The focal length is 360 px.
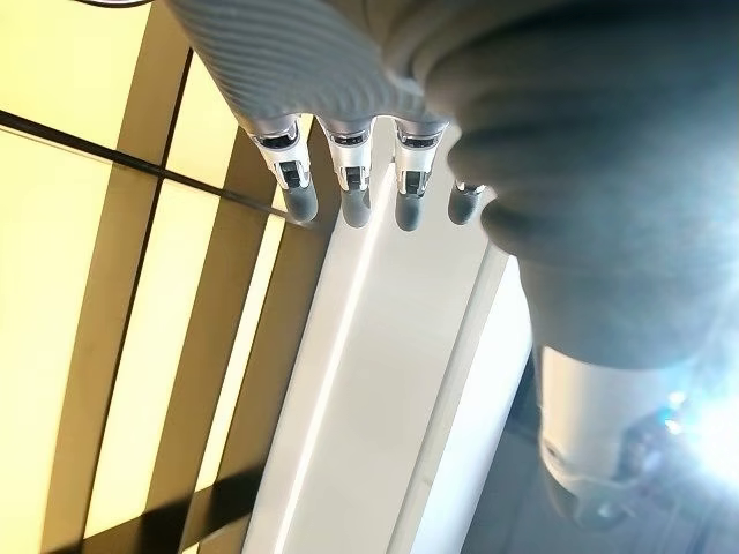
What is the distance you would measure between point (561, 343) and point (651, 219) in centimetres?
2.5

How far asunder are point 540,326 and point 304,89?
77 mm

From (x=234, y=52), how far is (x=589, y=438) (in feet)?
0.356

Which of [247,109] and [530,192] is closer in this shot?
[530,192]

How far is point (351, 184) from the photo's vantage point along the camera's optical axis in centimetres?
16.7

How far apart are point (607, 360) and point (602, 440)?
0.066 feet

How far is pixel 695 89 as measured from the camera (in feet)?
0.147

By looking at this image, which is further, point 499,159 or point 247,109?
point 247,109

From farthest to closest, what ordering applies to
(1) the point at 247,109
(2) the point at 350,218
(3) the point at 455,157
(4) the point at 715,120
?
(2) the point at 350,218 → (1) the point at 247,109 → (3) the point at 455,157 → (4) the point at 715,120

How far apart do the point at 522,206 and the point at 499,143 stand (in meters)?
0.011

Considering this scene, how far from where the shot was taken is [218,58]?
79mm

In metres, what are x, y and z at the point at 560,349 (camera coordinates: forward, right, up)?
(0.068, 0.035, -0.010)

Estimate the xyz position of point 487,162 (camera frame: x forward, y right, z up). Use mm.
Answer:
(61, 19, 23)

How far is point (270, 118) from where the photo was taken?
0.102m

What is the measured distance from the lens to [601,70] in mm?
47

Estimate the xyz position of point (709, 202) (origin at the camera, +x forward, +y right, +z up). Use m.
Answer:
(0.051, 0.047, 0.014)

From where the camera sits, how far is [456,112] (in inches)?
2.42

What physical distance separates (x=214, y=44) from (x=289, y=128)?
39 mm

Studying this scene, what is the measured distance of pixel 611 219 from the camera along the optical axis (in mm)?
53

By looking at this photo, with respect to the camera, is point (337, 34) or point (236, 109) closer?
point (337, 34)

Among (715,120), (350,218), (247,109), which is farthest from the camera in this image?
(350,218)

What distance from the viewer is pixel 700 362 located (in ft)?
0.210

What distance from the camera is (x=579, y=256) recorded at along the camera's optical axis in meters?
0.057
